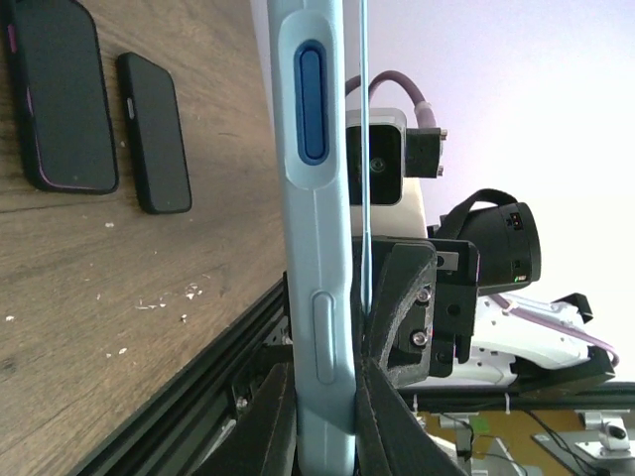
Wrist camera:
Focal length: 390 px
<question>Now determine: pixel (215, 40) or pixel (55, 136), which is farther from the camera?</question>
<answer>pixel (215, 40)</answer>
<question>Compute the depth of pixel (190, 97) in camera coordinates. Report lengths in m. Leave out the unit.</question>
<answer>0.472</answer>
<question>camera to pixel (234, 192) distance pls
Report lengths in m. Leave out the unit.</question>
<answer>0.564</answer>
